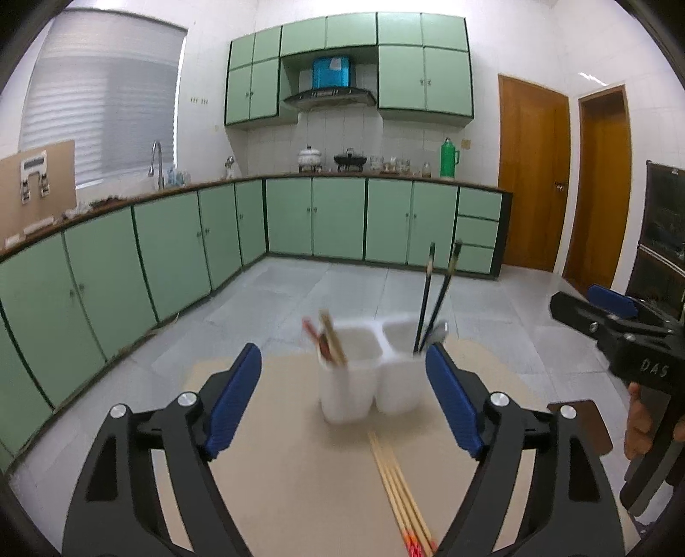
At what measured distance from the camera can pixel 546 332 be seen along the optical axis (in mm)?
1300

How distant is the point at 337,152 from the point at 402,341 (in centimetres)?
252.5

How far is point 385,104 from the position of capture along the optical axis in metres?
1.767

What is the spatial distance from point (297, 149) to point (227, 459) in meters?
2.818

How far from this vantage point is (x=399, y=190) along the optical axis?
1.939 metres

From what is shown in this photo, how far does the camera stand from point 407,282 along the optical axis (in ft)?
6.423

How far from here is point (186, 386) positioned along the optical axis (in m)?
0.351

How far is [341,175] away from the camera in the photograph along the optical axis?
2009mm

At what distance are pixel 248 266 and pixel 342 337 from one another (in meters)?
2.104

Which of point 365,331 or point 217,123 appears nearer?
point 365,331

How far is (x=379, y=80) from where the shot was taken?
5.526 ft

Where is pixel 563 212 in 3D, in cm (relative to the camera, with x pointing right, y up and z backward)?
(234.6, 73.3, -202.5)

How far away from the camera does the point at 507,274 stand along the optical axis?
7.078ft

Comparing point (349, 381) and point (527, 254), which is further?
point (527, 254)

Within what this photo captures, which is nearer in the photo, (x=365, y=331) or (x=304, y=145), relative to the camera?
(x=365, y=331)

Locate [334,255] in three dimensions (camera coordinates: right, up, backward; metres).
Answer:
(-0.093, 0.229, -2.313)

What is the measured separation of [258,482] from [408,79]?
7.889ft

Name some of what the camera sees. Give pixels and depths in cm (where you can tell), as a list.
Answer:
- tan table (300, 480): 23.4 cm
- white two-compartment utensil holder (371, 371): 26.7 cm
- dark brown coaster-like square (586, 421)
